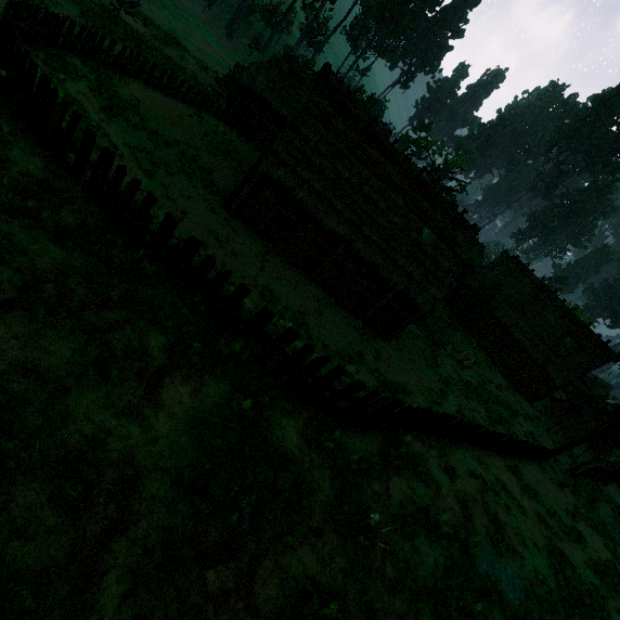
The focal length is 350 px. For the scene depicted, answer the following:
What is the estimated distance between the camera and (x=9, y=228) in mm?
5028

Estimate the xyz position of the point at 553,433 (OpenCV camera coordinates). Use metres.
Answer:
(18.09, 9.13, 26.47)

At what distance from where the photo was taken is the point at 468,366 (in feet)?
96.2

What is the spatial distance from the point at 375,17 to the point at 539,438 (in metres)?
70.2

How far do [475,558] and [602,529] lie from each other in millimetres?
14741

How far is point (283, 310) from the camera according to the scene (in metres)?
15.4

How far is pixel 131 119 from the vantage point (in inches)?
668

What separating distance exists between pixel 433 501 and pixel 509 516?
203 inches

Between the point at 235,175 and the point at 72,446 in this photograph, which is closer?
the point at 72,446

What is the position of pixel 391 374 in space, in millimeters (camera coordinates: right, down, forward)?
(4218, 3317, 18144)

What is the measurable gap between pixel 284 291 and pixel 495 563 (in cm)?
1226

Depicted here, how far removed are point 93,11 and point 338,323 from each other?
24.0 meters

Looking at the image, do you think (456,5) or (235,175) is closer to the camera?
(235,175)

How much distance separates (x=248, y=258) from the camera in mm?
16319

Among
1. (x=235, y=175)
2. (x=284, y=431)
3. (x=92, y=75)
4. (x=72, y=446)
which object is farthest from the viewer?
(x=235, y=175)

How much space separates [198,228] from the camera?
15.1m

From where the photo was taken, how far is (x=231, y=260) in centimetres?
1514

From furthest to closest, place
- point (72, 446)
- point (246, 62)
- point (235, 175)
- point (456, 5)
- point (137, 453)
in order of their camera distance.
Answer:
1. point (456, 5)
2. point (246, 62)
3. point (235, 175)
4. point (137, 453)
5. point (72, 446)

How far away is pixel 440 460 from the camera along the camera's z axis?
40.2 feet

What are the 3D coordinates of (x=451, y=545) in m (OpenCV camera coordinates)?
(3.58, 5.98, 9.06)

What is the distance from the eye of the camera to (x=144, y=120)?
1769 centimetres

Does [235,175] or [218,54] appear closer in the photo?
[235,175]

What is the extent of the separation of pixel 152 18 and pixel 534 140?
83.5m
